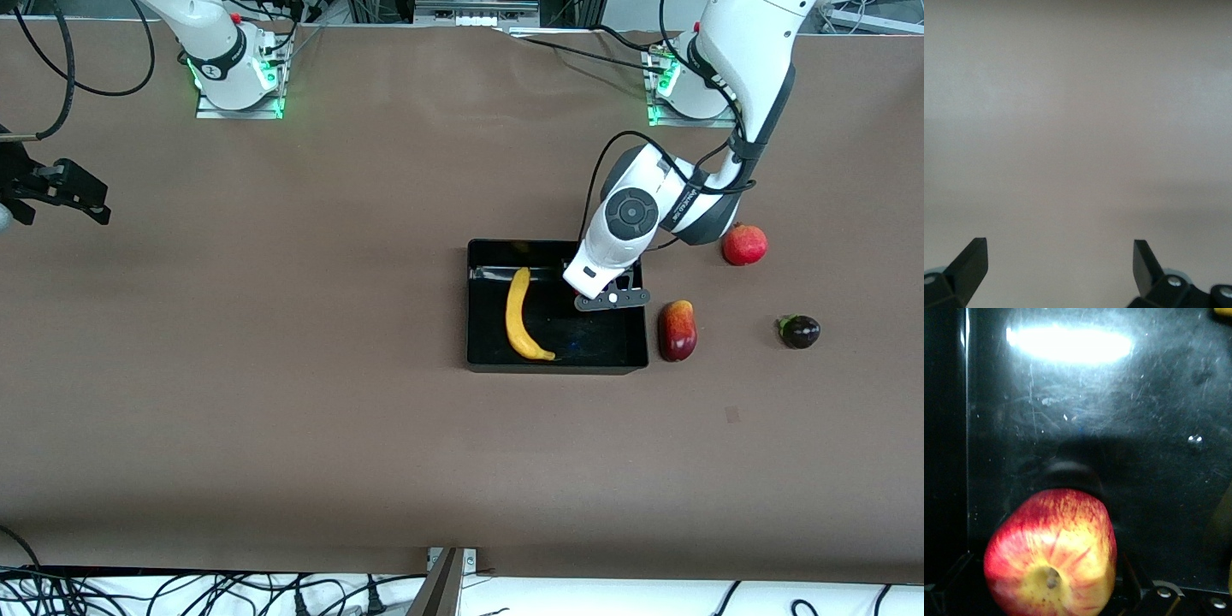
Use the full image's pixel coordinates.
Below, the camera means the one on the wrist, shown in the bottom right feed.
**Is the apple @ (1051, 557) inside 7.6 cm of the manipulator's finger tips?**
Yes

